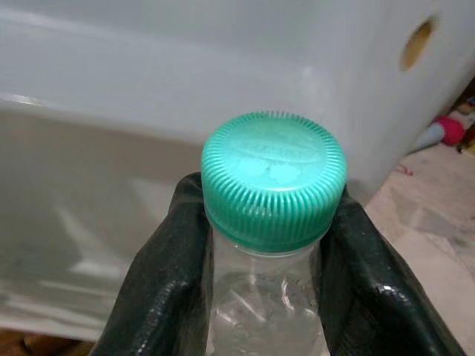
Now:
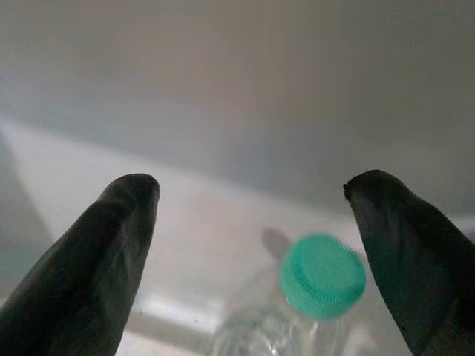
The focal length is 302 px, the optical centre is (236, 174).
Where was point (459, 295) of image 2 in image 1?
on the gripper
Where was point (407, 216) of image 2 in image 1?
on the gripper
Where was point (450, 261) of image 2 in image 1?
on the gripper
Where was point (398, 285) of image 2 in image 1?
on the gripper
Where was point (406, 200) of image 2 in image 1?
on the gripper
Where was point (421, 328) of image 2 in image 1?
on the gripper
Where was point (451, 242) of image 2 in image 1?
on the gripper
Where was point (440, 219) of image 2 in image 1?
on the gripper
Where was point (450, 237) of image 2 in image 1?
on the gripper
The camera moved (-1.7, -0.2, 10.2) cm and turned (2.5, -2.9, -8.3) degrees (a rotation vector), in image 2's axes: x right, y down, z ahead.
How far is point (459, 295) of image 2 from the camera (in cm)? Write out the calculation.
Match in image 1: it moves with the camera, so can't triangulate
Depth ≈ 5.7 cm
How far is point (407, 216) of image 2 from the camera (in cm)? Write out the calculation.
Match in image 1: it moves with the camera, so can't triangulate
Depth ≈ 7.1 cm
